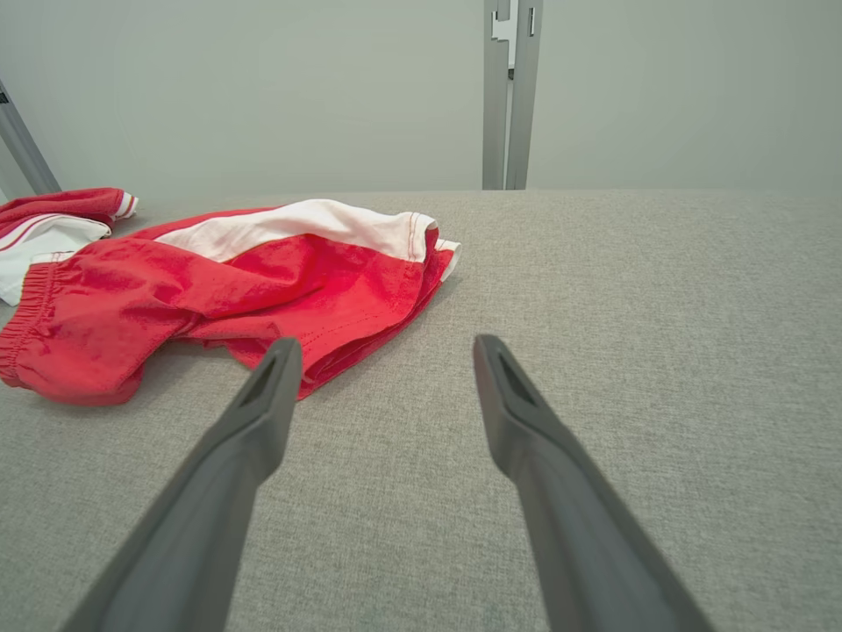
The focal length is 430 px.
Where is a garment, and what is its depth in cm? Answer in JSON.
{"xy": [318, 270], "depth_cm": 31.8}
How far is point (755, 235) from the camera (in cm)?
32.8
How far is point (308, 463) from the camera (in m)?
0.225
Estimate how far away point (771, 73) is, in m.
0.563
